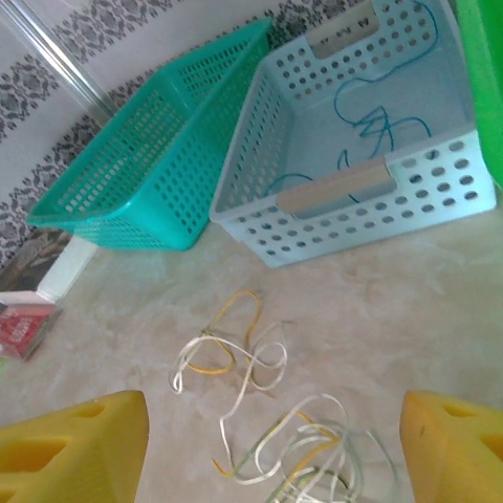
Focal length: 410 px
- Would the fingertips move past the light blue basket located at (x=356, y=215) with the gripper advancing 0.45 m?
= yes
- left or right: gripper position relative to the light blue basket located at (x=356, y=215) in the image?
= left
